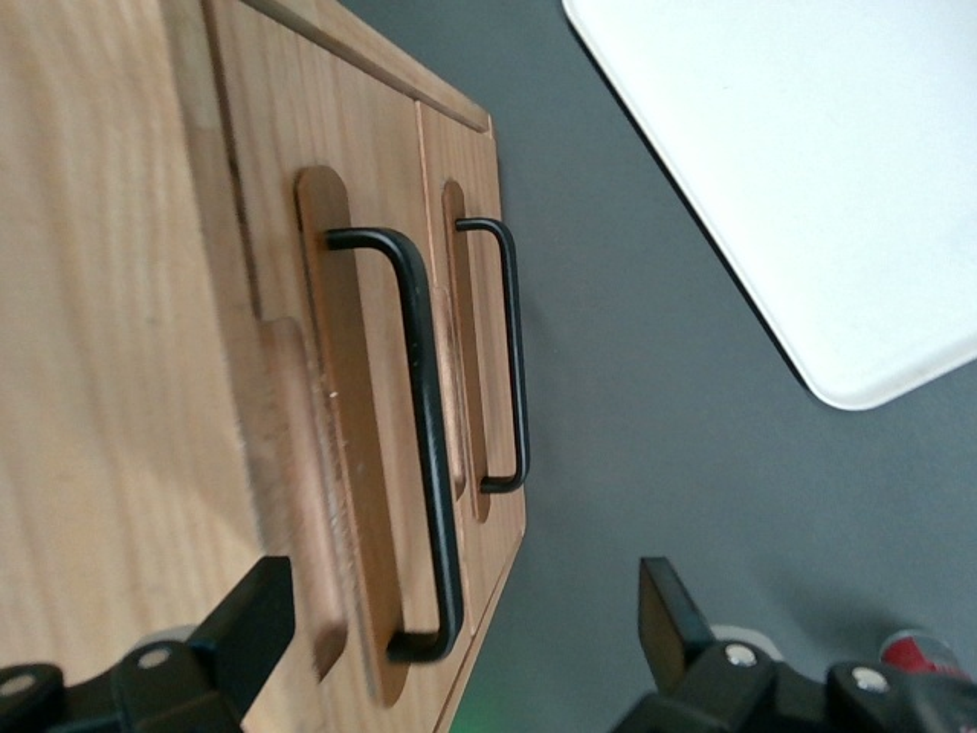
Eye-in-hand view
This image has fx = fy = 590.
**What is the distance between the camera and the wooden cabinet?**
Around 5.9 in.

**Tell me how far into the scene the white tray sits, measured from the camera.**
It's roughly 15.6 in from the lens.

